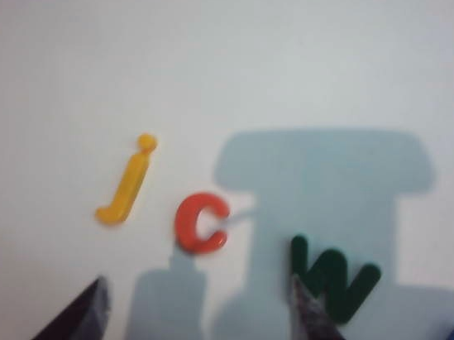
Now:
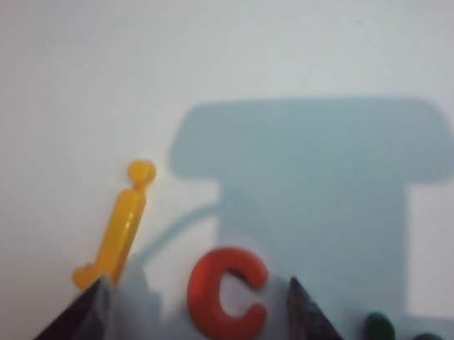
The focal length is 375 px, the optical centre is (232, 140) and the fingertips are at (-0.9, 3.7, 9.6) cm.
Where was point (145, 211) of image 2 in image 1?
[149, 169]
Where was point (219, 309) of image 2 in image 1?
[195, 233]
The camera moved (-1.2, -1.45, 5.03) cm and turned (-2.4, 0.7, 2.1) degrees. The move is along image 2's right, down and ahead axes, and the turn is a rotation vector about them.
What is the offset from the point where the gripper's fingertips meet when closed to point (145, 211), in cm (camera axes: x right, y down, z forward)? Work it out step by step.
In image 1: (149, 169)
Lens distortion: small
Without the rotation = (149, 169) rotated by (2.4, -0.7, -2.1) degrees = (145, 156)
Disparity in y = 156 - 211 = -55 px
Pixels from centre = 156 - 140 = 16 px
Depth = (focal length × move down - pixels from centre × move ahead) / disparity = (375 × (-1.45) - 16 × 5.03) / (-55) = (-543.75 - 80.48) / (-55) = -624.23 / (-55) = 11.3 cm
Right of the camera = (x - centre x) × depth / focal length = (145 - 232) × 11.3 / 375 = -2.6 cm
Down from the camera = (y - centre y) × depth / focal length = (211 - 140) × 11.3 / 375 = 2.1 cm
From the fingertips = (right, down, depth) - fingertips = (-2.6, 2.1, 11.3) - (-0.9, 3.7, 9.6) = (-1.7, -1.6, 1.7) cm
Would the fingertips close on that exact spot? no
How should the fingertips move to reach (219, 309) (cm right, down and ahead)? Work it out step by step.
In image 1: (195, 233)
Lens distortion: small
Without the rotation = (195, 233) rotated by (2.4, -0.7, -2.1) degrees = (194, 218)
Disparity in y = 218 - 309 = -91 px
Pixels from centre = 218 - 140 = 78 px
Depth = (focal length × move down - pixels from centre × move ahead) / disparity = (375 × (-1.45) - 78 × 5.03) / (-91) = (-543.75 - 392.34) / (-91) = -936.09 / (-91) = 10.3 cm
Right of the camera = (x - centre x) × depth / focal length = (219 - 232) × 10.3 / 375 = -0.4 cm
Down from the camera = (y - centre y) × depth / focal length = (309 - 140) × 10.3 / 375 = 4.6 cm
From the fingertips = (right, down, depth) - fingertips = (-0.4, 4.6, 10.3) - (-0.9, 3.7, 9.6) = (0.5, 0.9, 0.7) cm
Would the fingertips close on that exact spot? maybe
